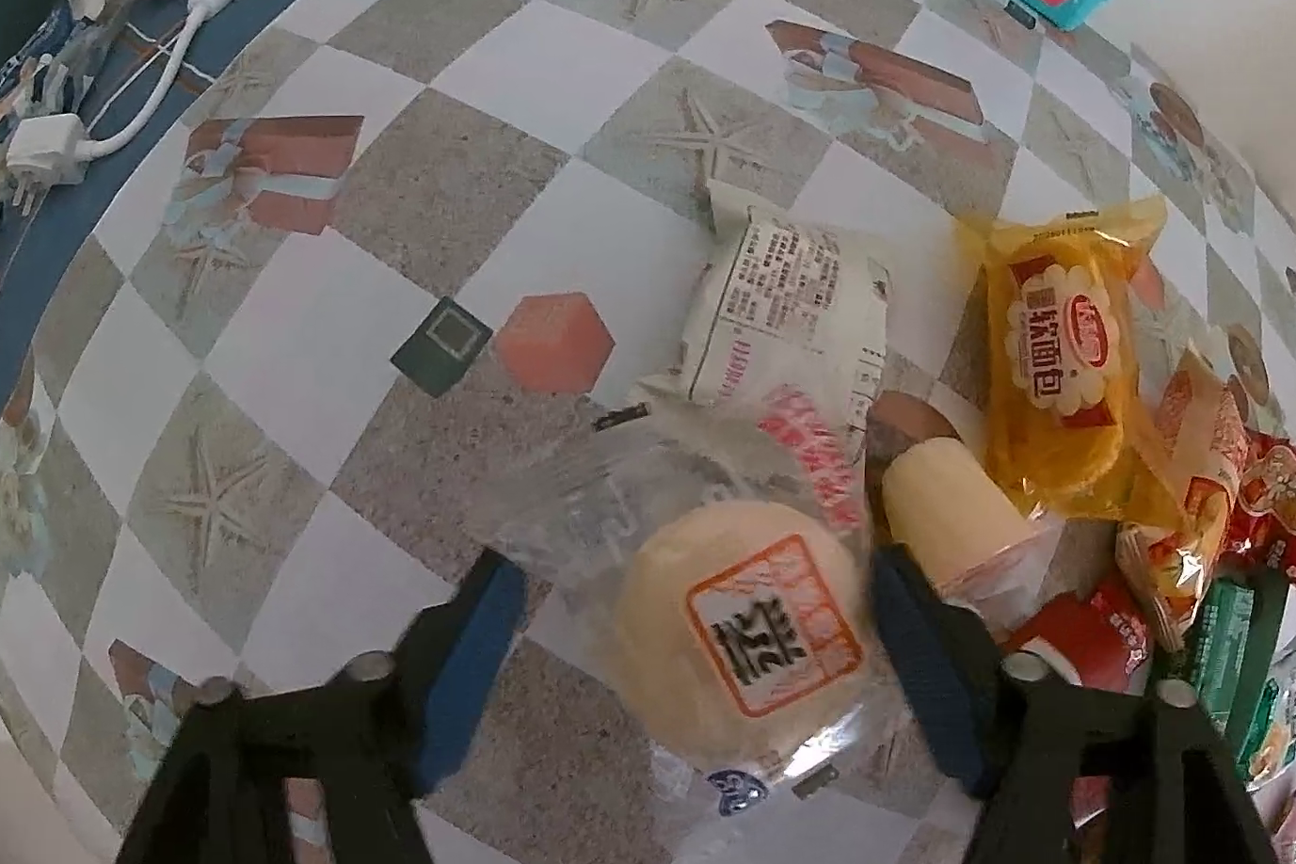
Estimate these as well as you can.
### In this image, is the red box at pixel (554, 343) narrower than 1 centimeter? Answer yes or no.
no

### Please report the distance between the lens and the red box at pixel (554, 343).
Looks like 151 millimeters.

